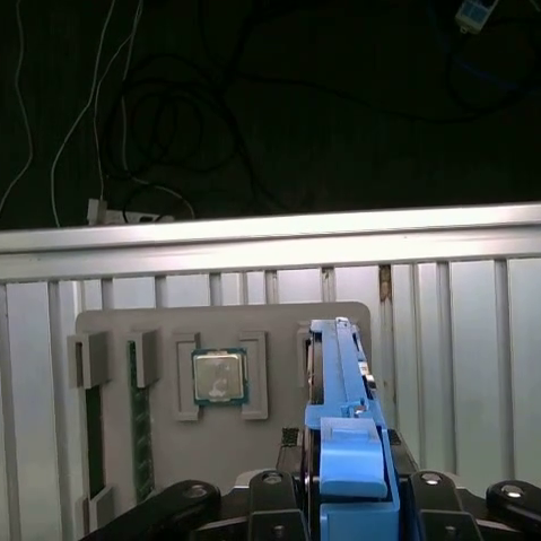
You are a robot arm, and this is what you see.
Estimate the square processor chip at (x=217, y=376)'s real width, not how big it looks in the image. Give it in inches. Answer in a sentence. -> The real width of the square processor chip at (x=217, y=376) is roughly 1.4 inches.
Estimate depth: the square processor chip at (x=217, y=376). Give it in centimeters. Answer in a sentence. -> The square processor chip at (x=217, y=376) is at a depth of 29.9 centimeters.
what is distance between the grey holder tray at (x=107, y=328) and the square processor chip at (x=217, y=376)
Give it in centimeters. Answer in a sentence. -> As the crow flies, the grey holder tray at (x=107, y=328) to the square processor chip at (x=217, y=376) is 8.7 centimeters.
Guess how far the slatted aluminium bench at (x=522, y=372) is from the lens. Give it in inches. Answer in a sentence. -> From the lens, the slatted aluminium bench at (x=522, y=372) is about 12.2 inches away.
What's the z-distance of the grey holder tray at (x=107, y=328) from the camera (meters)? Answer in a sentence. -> In this image, the depth of the grey holder tray at (x=107, y=328) is roughly 0.312 meters.
